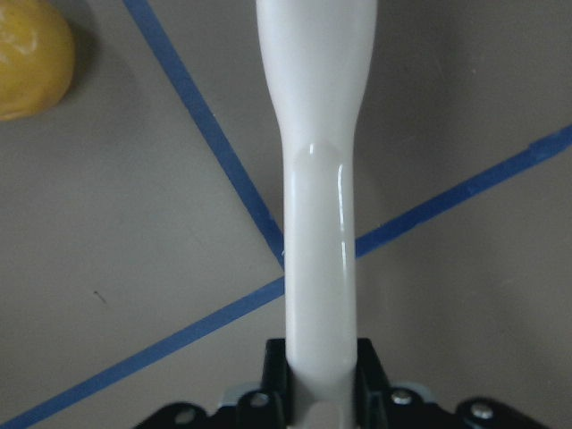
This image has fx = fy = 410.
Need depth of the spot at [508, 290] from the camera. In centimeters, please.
Approximately 23.0 centimeters
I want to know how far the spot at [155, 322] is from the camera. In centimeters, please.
Approximately 23.4 centimeters
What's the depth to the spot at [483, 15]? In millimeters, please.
Approximately 195 millimeters
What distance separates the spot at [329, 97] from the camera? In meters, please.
Approximately 0.135 meters
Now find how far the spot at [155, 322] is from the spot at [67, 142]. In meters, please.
Approximately 0.107 meters
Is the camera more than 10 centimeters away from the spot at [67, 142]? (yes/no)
Yes
